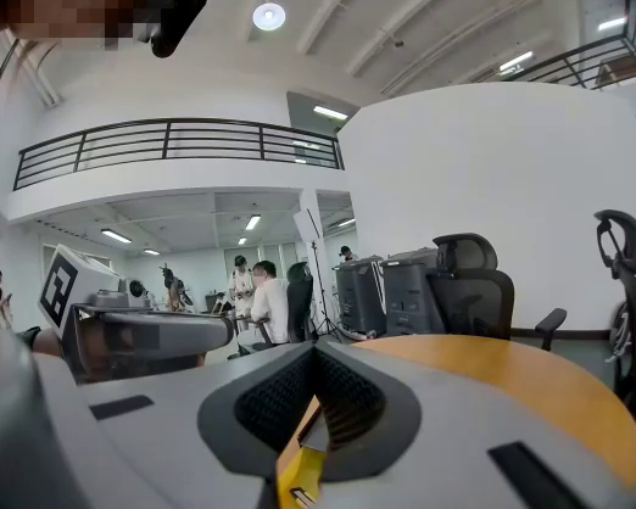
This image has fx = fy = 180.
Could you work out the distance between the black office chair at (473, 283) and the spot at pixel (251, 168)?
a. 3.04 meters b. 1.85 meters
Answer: a.
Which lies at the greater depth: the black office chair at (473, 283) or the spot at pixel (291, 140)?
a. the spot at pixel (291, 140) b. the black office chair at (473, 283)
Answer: a.
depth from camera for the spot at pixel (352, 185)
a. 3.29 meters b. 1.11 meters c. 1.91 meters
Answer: a.
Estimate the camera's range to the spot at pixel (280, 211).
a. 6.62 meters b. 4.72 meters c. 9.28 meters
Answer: b.
